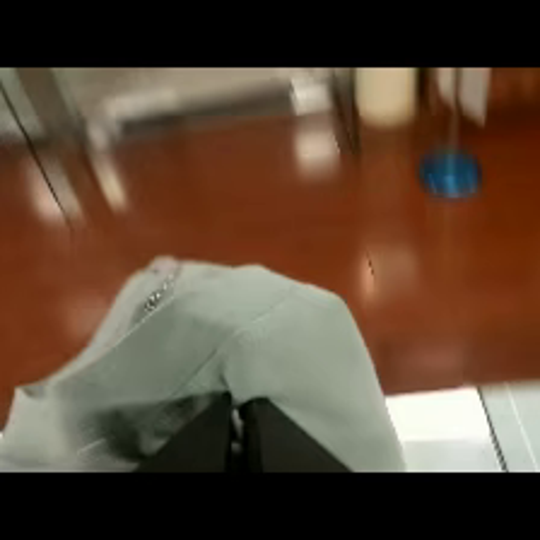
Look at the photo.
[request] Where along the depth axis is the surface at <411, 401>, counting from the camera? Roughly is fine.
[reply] Approx. 757mm.
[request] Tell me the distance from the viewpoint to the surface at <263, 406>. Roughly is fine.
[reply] Approx. 175mm.
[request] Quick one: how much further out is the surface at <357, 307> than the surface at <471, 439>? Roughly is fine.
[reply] Approx. 1063mm.
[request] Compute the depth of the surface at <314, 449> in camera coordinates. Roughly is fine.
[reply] Approx. 145mm.
